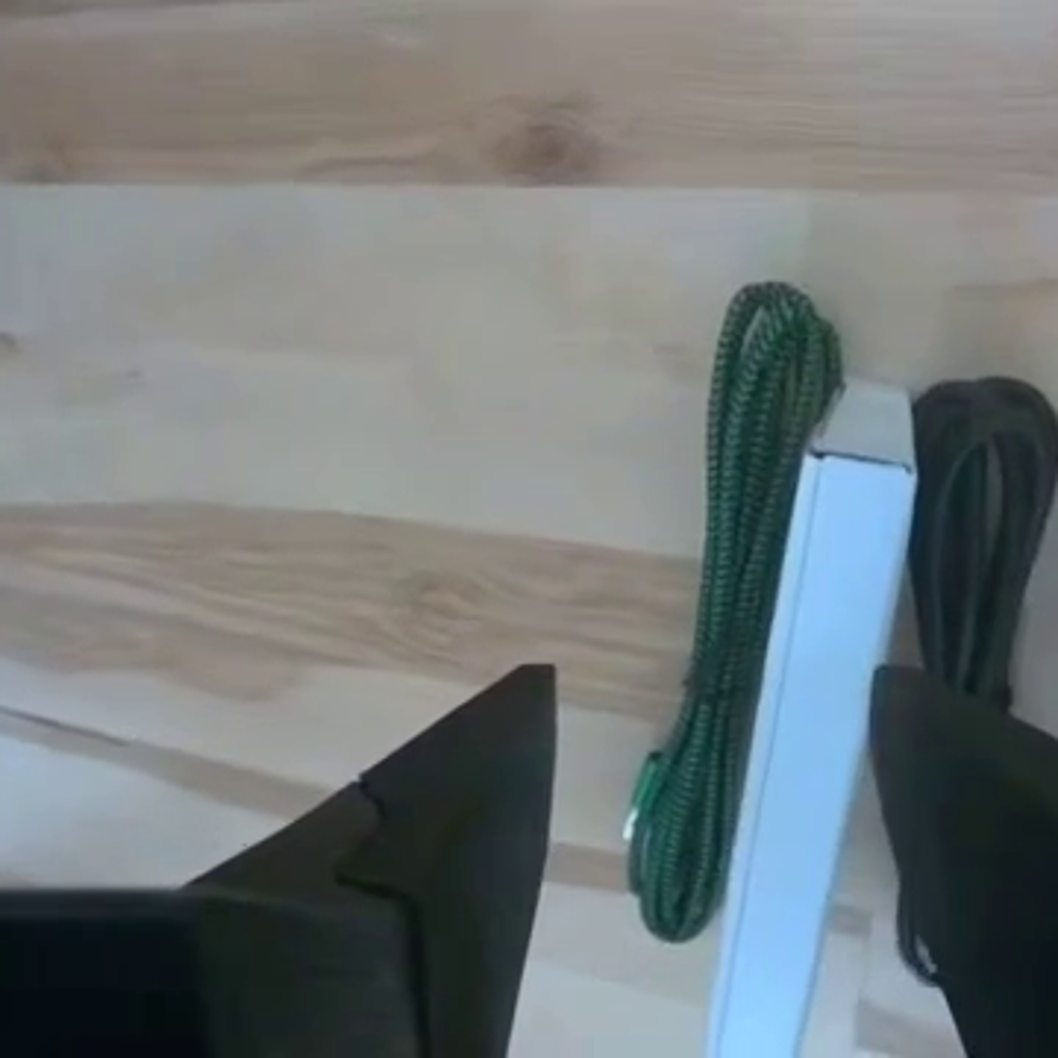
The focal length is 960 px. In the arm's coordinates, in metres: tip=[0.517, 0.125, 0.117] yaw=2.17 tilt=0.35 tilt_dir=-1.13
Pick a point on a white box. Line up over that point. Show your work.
White box: at (815, 739)
Where the gripper would land: (789, 581)
Gap right in the picture ~ 0.006 m
Gap up in the picture ~ -0.026 m
Picture right, in the arm's axes = (cos(yaw), sin(yaw)) = (cos(2.17), sin(2.17)) = (-0.564, 0.826)
Picture up, in the arm's axes = (-sin(yaw), cos(yaw)) = (-0.826, -0.564)
Move = gap right * picture right + gap up * picture up = 0.006 * (-0.564, 0.826) + (-0.026) * (-0.826, -0.564) = (0.018, 0.020) m
New position = tip + move = (0.517, 0.125) + (0.018, 0.020) = (0.535, 0.145) m
Length of the move = sqrt(0.018**2 + 0.020**2) = 0.027 m
Lined up to begin with (within 0.02 m)? 0.027 >= 0.02, so no
